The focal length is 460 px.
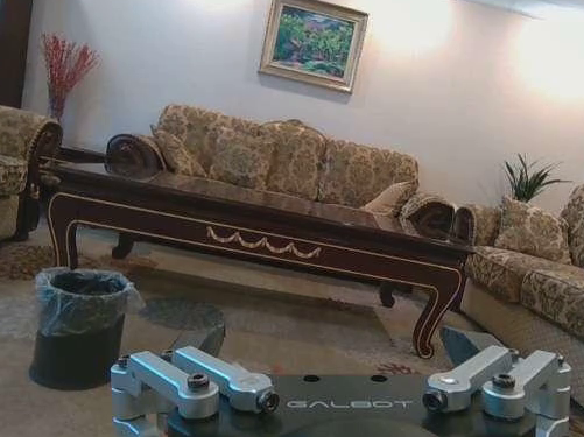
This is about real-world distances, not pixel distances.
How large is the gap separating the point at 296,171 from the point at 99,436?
2705mm

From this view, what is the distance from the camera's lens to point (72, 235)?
6.018 ft

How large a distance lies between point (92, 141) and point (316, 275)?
222.8cm

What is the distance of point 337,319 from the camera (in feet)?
7.276

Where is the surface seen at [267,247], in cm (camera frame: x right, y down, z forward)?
(-9.7, 11.8, 184.1)

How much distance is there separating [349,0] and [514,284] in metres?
2.718

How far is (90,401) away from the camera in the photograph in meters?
1.181

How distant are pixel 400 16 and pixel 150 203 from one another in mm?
2922

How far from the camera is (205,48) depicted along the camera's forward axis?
3.759 metres

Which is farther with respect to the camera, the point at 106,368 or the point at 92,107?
the point at 92,107

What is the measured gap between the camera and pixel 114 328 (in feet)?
4.129

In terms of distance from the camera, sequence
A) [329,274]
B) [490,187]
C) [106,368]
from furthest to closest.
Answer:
[490,187]
[329,274]
[106,368]

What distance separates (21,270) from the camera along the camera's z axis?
6.724 ft

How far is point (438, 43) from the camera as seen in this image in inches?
149.47

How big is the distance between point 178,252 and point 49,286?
1689 millimetres

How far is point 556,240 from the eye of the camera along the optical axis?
8.292ft

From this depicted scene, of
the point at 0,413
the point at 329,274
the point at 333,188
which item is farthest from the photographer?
the point at 333,188

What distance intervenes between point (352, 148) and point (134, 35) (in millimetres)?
1964

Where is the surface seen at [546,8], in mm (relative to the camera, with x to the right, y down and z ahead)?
(2145, -1773, 3781)

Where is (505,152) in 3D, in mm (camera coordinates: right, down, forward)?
(1865, -581, 3920)

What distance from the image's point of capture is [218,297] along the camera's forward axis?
2.204 m

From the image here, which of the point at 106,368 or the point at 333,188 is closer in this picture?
the point at 106,368

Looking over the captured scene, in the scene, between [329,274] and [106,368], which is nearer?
[106,368]
